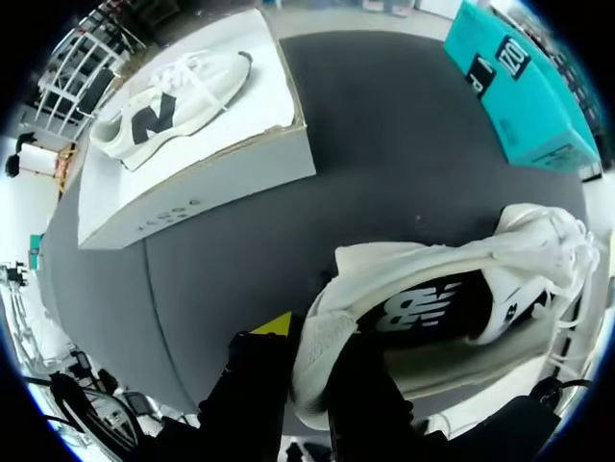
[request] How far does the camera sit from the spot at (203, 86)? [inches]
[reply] 7.4 in
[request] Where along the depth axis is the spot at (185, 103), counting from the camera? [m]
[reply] 0.197 m
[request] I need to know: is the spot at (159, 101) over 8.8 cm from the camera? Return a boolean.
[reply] True
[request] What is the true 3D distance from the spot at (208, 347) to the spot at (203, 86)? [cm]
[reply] 36.0 cm
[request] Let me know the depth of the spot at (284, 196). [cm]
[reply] 22.6 cm
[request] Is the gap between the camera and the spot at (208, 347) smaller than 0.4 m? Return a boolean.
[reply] True
